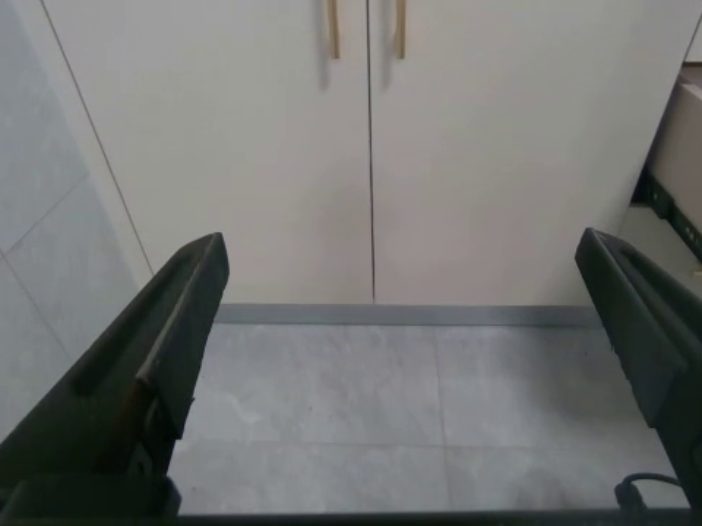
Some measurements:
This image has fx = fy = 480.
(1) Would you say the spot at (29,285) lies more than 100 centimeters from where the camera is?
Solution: no
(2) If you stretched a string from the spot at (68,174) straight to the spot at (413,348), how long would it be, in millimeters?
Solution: 699 millimeters
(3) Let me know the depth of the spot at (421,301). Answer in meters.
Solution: 0.931 meters
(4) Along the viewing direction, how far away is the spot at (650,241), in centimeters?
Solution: 79.1 centimeters
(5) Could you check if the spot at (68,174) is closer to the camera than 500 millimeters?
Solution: no
